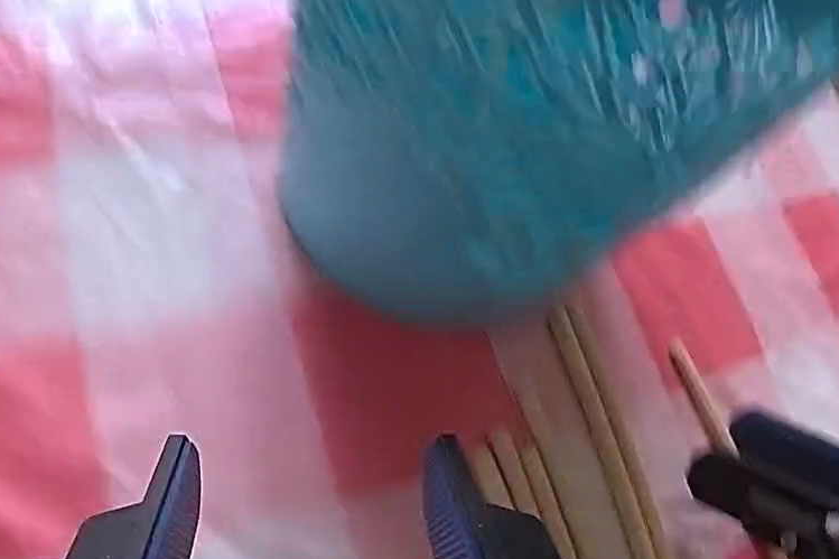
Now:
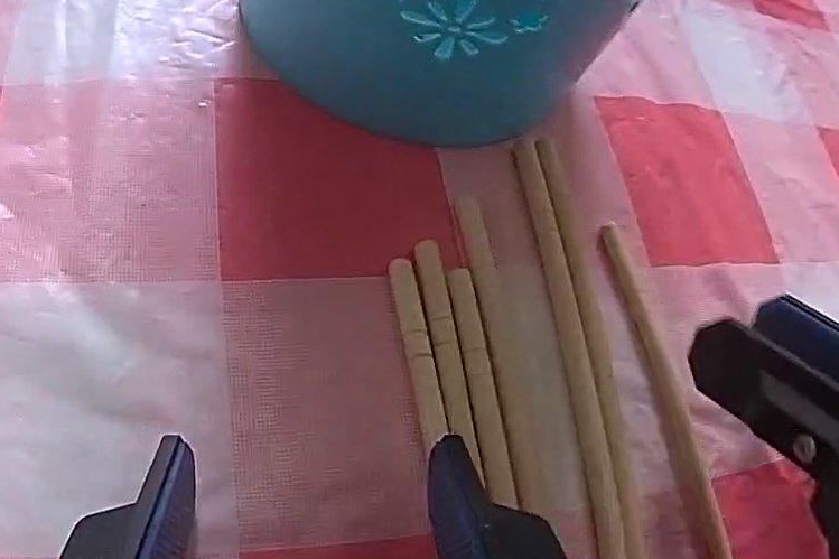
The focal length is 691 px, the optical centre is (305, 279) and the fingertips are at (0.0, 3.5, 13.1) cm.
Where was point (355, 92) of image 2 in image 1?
[411, 291]
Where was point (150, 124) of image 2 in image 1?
[231, 355]
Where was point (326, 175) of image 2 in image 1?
[398, 379]
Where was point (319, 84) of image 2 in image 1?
[374, 286]
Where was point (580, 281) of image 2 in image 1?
[620, 433]
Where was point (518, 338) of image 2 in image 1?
[579, 497]
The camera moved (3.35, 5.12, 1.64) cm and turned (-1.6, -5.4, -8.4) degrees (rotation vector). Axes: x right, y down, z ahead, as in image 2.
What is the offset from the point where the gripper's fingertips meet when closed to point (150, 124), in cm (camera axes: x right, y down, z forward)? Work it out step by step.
In image 1: (231, 355)
Lens distortion: small
With the camera's turn undone = (231, 355) rotated by (1.6, 5.4, 8.4) degrees = (287, 328)
Parallax in y = 328 - 124 = 204 px
Pixels from centre = 328 - 279 = 49 px
Depth = (focal length × move down - pixels from centre × move ahead) / parallax = (691 × 5.12 - 49 × 1.64) / 204 = (3537.92 - 80.36) / 204 = 3457.56 / 204 = 16.9 cm
Right of the camera = (x - centre x) × depth / focal length = (150 - 305) × 16.9 / 691 = -3.8 cm
Down from the camera = (y - centre y) × depth / focal length = (124 - 279) × 16.9 / 691 = -3.8 cm
From the fingertips = (right, down, depth) - fingertips = (-3.8, -3.8, 16.9) - (0.0, 3.5, 13.1) = (-3.8, -7.3, 3.8) cm
Between the fingers? no
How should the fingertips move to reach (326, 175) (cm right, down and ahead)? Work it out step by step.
In image 1: (398, 379)
Lens distortion: small
With the camera's turn undone = (398, 379) rotated by (1.6, 5.4, 8.4) degrees = (450, 378)
Parallax in y = 378 - 175 = 203 px
Pixels from centre = 378 - 279 = 99 px
Depth = (focal length × move down - pixels from centre × move ahead) / parallax = (691 × 5.12 - 99 × 1.64) / 203 = (3537.92 - 162.36) / 203 = 3375.56 / 203 = 16.6 cm
Right of the camera = (x - centre x) × depth / focal length = (326 - 305) × 16.6 / 691 = 0.5 cm
Down from the camera = (y - centre y) × depth / focal length = (175 - 279) × 16.6 / 691 = -2.5 cm
From the fingertips = (right, down, depth) - fingertips = (0.5, -2.5, 16.6) - (0.0, 3.5, 13.1) = (0.5, -6.0, 3.5) cm
Between the fingers? no
